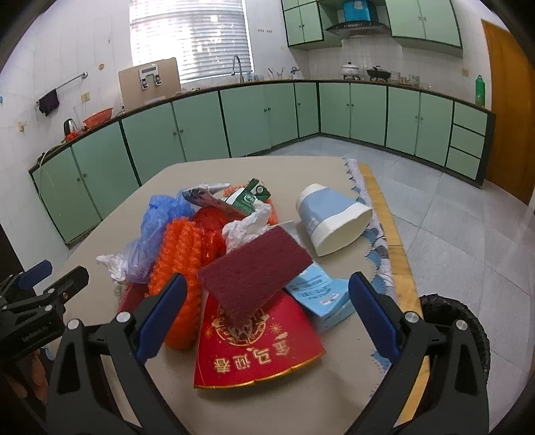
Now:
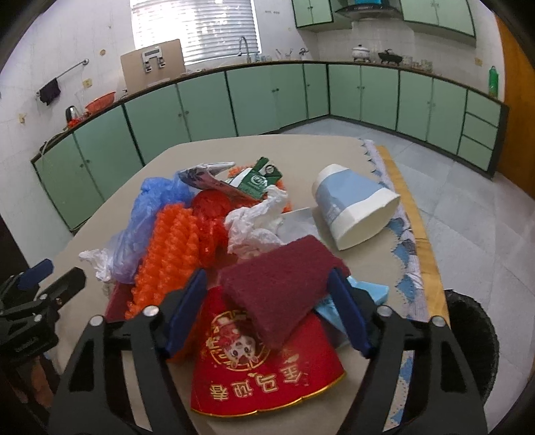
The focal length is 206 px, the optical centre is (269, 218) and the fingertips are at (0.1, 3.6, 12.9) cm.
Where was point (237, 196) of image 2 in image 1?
[232, 212]
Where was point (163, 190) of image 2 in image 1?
[170, 206]
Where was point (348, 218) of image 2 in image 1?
[325, 229]
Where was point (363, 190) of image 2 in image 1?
[339, 205]
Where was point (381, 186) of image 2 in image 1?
[356, 201]
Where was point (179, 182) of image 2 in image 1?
[182, 200]
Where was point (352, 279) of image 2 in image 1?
[328, 277]
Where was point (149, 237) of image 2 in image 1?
[160, 244]
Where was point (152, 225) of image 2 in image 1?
[162, 235]
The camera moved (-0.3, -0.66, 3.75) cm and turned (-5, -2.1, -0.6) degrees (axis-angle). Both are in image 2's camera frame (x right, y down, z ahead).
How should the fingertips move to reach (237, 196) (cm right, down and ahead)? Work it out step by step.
In image 1: (232, 212)
Lens distortion: small
Without the rotation = (232, 212) rotated by (5, 2.1, 0.6) degrees = (240, 194)
Parallax in x = 240 - 237 = 3 px, too small to triangulate
Estimated depth ≈ 20.7 cm
Right of the camera = (x - centre x) · depth / focal length = (237 - 269) · 20.7 / 206 = -3.2 cm
Down from the camera = (y - centre y) · depth / focal length = (196 - 218) · 20.7 / 206 = -2.2 cm
From the fingertips = (right, down, depth) - fingertips = (-3.2, -2.2, 20.7) - (0.1, 3.6, 12.9) = (-3.3, -5.8, 7.8) cm
If I closed now, would that point be between the fingertips? no
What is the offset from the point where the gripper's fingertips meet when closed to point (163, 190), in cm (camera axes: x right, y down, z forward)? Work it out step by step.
In image 1: (170, 206)
Lens distortion: large, but it has little effect on this depth
Without the rotation = (170, 206) rotated by (5, 2.1, 0.6) degrees = (179, 187)
Parallax in x = 179 - 163 = 16 px
Pixels from centre = 179 - 269 = -90 px
Depth = (focal length · move right - pixels from centre · move ahead) / parallax = (206 · (-0.3) - (-90) · 3.75) / 16 = (-61.8 - (-337.5)) / 16 = 275.7 / 16 = 17.2 cm
Right of the camera ≈ -9.8 cm
Down from the camera ≈ -2.7 cm
From the fingertips = (right, down, depth) - fingertips = (-9.8, -2.7, 17.2) - (0.1, 3.6, 12.9) = (-9.9, -6.3, 4.3) cm
If I closed now, would that point be between the fingertips? no
